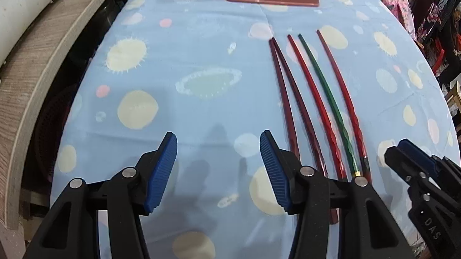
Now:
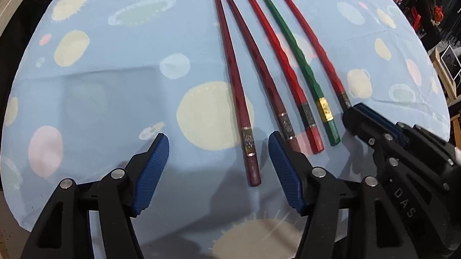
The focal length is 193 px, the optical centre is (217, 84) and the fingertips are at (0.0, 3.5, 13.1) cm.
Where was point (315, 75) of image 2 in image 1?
[354, 152]
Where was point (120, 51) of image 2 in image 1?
[194, 125]
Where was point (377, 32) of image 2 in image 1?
[407, 97]
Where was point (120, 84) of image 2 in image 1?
[198, 158]
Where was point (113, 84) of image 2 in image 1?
[190, 157]
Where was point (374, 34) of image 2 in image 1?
[404, 101]
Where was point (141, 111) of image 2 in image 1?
[218, 183]
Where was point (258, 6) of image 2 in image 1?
[314, 84]
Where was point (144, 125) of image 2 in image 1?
[222, 195]
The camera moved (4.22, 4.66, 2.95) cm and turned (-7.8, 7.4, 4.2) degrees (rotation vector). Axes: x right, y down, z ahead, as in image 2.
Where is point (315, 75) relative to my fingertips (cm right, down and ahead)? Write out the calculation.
In image 1: (354, 152)
Lens distortion: too large to triangulate
Depth ~ 15.6 cm
Right of the camera ~ 8.7 cm
Down from the camera ~ -0.8 cm
From the fingertips = (right, down, depth) - fingertips = (8.7, -0.8, 15.6) - (0.0, 3.5, 13.1) = (8.7, -4.3, 2.5) cm
Would closing now pinch that exact spot? no
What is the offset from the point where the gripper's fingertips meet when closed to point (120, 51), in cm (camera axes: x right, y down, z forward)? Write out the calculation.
In image 1: (194, 125)
Lens distortion: too large to triangulate
Depth ~ 15.6 cm
Right of the camera ~ -8.7 cm
Down from the camera ~ -2.9 cm
From the fingertips = (right, down, depth) - fingertips = (-8.7, -2.9, 15.6) - (0.0, 3.5, 13.1) = (-8.7, -6.4, 2.5) cm
Would closing now pinch that exact spot? no
